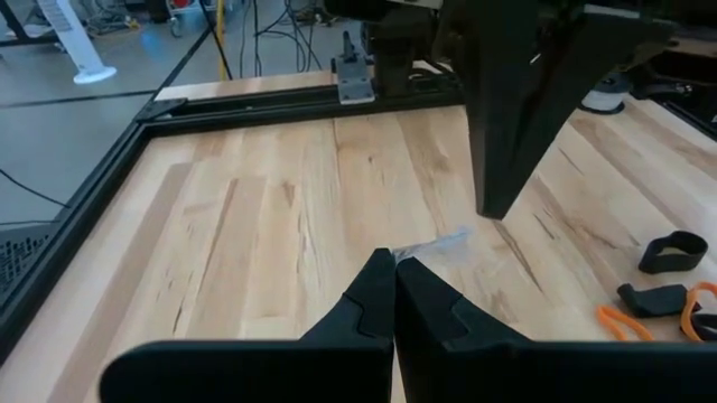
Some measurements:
The distance between the lens and the spot at pixel (182, 160) is 488 millimetres.
Between the spot at pixel (614, 153) and the spot at pixel (169, 152), the nearer to the camera turns out to be the spot at pixel (614, 153).
From where the picture was taken, the spot at pixel (124, 172) is about 466 millimetres away.
From where the picture was taken, the spot at pixel (52, 355) is about 289 millimetres away.
